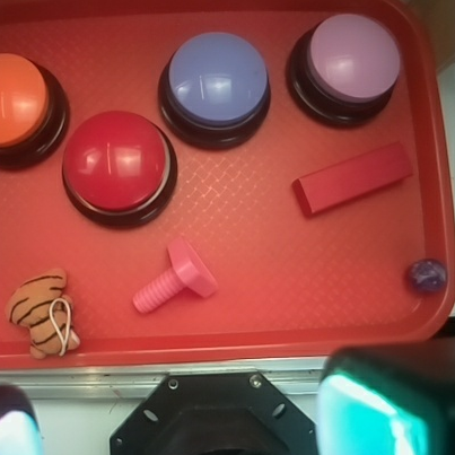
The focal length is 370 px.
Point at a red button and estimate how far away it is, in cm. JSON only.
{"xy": [117, 163], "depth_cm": 25.8}
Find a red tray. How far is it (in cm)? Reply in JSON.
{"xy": [178, 348], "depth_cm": 28.0}
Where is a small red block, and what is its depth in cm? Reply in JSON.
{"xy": [352, 180], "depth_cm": 28.0}
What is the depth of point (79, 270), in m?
0.289
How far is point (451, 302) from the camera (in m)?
0.277
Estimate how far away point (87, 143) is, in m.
0.259
